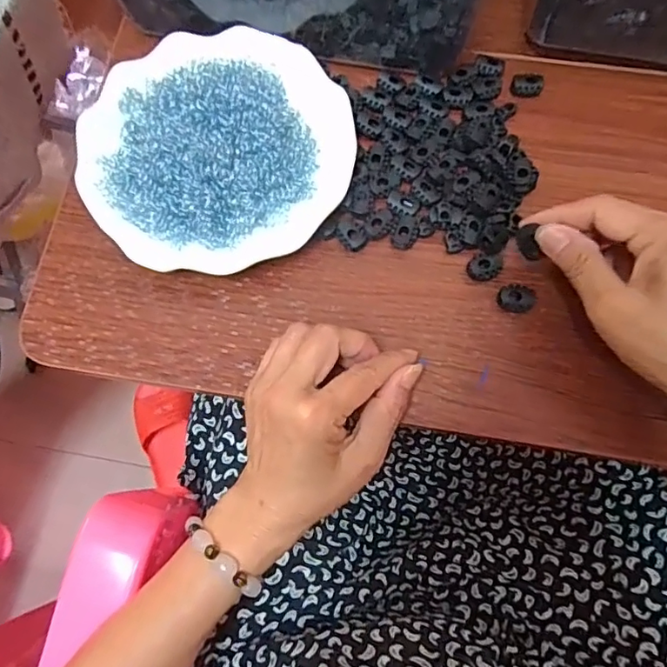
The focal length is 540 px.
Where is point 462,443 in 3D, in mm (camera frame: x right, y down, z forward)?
(130, 112, 558)

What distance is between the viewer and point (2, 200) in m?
0.505

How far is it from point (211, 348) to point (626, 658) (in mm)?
364

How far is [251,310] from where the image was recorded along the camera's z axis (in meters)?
0.356

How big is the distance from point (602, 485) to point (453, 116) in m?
0.334

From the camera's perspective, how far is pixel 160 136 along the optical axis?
13.55 inches

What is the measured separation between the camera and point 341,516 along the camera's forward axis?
1.500ft

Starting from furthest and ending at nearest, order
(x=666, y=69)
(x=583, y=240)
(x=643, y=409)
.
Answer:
(x=666, y=69)
(x=643, y=409)
(x=583, y=240)

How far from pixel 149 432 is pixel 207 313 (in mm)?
503

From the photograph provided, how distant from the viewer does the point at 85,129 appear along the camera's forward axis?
1.160 feet

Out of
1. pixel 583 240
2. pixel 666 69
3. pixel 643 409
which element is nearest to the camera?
pixel 583 240

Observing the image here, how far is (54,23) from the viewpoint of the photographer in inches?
20.99

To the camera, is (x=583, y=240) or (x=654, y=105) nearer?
(x=583, y=240)

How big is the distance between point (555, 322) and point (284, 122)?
22.3 centimetres

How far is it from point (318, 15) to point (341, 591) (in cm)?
43.8

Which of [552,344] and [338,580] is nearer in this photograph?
[552,344]

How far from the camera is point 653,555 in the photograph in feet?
1.381

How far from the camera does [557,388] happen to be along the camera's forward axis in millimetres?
347

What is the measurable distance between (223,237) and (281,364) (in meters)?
0.099

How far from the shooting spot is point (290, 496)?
0.989 feet

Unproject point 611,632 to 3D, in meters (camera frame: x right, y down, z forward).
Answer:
(0.201, 0.217, 0.405)

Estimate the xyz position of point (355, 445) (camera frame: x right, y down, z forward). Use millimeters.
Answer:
(11, 63, 304)

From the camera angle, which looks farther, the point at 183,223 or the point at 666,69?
the point at 666,69
